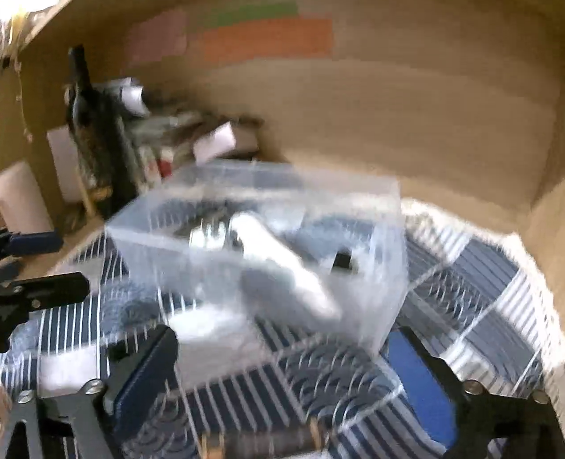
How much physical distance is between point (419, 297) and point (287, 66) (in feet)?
1.067

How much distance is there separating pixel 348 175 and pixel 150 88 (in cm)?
40.0

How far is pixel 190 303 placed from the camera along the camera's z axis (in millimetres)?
233

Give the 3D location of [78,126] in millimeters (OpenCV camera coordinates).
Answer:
(-275, -148, 280)

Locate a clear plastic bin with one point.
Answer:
(383, 247)

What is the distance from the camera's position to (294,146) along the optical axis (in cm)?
39.4

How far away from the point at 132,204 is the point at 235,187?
5.47 inches

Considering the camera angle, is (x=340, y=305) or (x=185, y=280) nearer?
(x=340, y=305)

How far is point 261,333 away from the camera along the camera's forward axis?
0.208m

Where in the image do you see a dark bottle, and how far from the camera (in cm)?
[94,131], 29.0 cm

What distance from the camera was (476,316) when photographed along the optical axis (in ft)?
0.660

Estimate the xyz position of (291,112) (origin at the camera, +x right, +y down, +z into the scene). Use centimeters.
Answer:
(1.2, -16.6, 36.5)

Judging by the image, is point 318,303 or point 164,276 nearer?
point 318,303

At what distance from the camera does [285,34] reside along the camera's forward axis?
30.0 cm

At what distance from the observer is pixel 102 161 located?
1.036 ft

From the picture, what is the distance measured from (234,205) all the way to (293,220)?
8.2cm

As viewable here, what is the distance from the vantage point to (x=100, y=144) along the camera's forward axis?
0.999 ft

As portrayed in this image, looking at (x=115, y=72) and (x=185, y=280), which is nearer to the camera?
(x=185, y=280)

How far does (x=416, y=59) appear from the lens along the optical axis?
257 mm
